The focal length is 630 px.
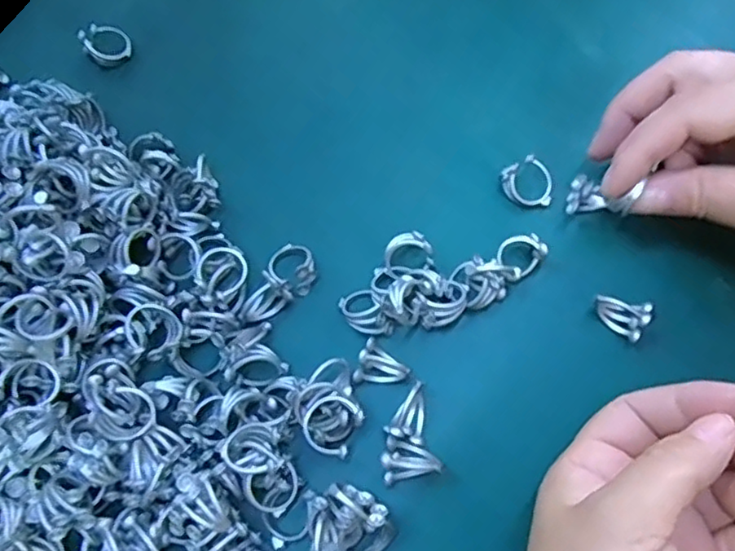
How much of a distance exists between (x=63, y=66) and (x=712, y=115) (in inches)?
12.02

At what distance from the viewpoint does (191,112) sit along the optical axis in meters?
0.321

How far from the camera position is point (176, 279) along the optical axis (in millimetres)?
282

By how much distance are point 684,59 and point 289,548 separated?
9.89 inches

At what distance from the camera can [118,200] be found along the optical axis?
0.873ft

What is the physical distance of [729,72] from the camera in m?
0.245

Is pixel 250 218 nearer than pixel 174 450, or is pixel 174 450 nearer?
pixel 174 450

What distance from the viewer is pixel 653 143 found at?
243 millimetres

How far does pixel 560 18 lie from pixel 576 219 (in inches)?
4.47

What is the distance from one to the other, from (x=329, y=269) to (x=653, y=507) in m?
0.163

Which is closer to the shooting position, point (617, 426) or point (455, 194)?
point (617, 426)

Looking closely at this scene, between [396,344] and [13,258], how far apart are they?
15.8 cm

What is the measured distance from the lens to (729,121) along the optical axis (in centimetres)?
22.9

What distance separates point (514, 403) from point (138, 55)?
0.258 metres

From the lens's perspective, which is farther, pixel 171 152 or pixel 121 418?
pixel 171 152

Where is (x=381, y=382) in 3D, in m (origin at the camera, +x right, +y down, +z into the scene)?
(0.006, 0.046, 0.268)

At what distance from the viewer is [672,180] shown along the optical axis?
25.4cm

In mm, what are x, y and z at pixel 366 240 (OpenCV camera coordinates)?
(-1, -16, 295)

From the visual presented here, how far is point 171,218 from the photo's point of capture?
0.952 ft

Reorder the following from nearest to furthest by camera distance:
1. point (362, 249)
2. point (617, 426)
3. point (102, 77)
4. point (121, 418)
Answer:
point (617, 426) → point (121, 418) → point (362, 249) → point (102, 77)

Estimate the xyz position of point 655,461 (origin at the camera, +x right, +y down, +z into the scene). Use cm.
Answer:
(9.1, 5.9, 19.6)

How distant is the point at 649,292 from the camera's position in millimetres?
278

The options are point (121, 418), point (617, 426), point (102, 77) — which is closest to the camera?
point (617, 426)
